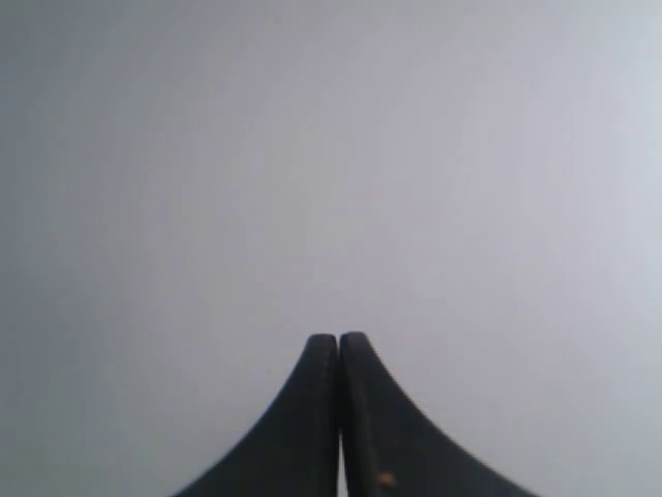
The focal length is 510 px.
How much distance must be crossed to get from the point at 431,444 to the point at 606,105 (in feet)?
1.22

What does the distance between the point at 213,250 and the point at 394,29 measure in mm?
217

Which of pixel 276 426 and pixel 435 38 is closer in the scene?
pixel 276 426

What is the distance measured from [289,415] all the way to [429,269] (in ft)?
1.00

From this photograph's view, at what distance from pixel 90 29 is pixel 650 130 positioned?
1.413 ft

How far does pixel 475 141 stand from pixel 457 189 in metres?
0.04

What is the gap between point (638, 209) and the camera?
1.202 feet

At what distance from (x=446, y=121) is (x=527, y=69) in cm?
6.9

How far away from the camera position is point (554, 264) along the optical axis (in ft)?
1.21

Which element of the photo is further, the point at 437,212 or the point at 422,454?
the point at 437,212

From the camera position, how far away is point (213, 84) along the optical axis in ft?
1.31

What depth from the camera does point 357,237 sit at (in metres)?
0.38

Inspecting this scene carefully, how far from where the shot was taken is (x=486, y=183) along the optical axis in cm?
37.7

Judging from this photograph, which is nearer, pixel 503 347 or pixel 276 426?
pixel 276 426

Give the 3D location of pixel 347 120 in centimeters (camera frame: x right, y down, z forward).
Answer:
(1.3, -8.2, 38.9)

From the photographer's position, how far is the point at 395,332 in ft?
1.24

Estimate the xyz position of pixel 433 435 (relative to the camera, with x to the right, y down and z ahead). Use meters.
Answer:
(0.015, 0.030, 0.076)

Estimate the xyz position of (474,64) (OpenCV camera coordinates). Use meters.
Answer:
(0.108, -0.122, 0.382)

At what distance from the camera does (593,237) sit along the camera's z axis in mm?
368

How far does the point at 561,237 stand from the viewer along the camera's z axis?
0.37 metres

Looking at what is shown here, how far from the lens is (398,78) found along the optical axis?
387mm
